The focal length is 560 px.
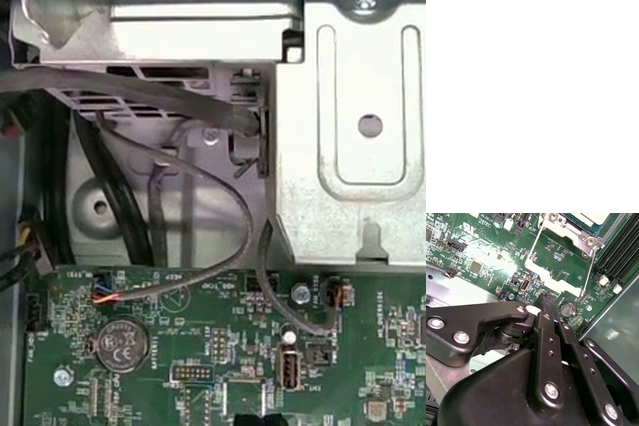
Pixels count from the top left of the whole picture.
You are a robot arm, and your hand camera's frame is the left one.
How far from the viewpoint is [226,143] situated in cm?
23.6

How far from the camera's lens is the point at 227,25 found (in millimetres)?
139

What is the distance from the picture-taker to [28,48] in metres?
0.147

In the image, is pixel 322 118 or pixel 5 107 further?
pixel 5 107

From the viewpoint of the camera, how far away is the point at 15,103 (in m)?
0.174

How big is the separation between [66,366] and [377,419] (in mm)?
124

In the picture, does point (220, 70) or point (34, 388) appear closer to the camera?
point (220, 70)

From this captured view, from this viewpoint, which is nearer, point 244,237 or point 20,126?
point 20,126

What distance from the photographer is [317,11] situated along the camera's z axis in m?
0.137

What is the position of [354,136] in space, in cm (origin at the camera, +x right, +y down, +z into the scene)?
(3.5, -1.9, 14.0)

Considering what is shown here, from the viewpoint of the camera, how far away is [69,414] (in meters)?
0.224

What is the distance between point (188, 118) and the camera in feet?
0.777

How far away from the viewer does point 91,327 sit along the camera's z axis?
22.2cm

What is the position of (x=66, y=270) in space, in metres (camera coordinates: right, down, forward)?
(-0.059, 0.023, 0.222)

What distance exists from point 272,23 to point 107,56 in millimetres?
43

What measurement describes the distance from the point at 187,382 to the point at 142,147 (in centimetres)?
9.5

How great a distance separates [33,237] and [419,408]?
16.4cm

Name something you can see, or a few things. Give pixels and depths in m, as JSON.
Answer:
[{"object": "metal bracket", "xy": [370, 123], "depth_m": 0.141}]
